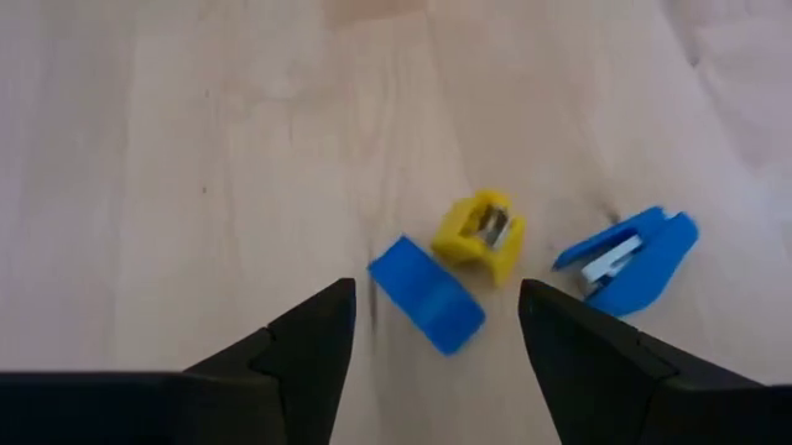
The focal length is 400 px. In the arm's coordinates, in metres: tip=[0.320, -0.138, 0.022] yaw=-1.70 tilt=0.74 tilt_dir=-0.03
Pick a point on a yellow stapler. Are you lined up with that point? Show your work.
Yellow stapler: pixel (478, 233)
Spot straight below the gripper: (437, 304)
Offset right in the image ~ 0.013 m
Offset up in the image ~ 0.022 m
Image right, in the arm's axes = (cos(yaw), sin(yaw)) = (cos(-1.70), sin(-1.70)) = (-0.129, -0.992)
Image up, in the arm's axes = (-sin(yaw), cos(yaw)) = (0.992, -0.129)
Move = offset right * image right + offset up * image up = 0.013 * (-0.129, -0.992) + 0.022 * (0.992, -0.129) = (0.020, -0.016) m
Target = tip + move = (0.320, -0.138) + (0.020, -0.016) = (0.340, -0.154) m
Distance to move = sqrt(0.020**2 + (-0.016)**2) = 0.026 m
Lined up (within 0.02 m)? 0.026 >= 0.02, so no
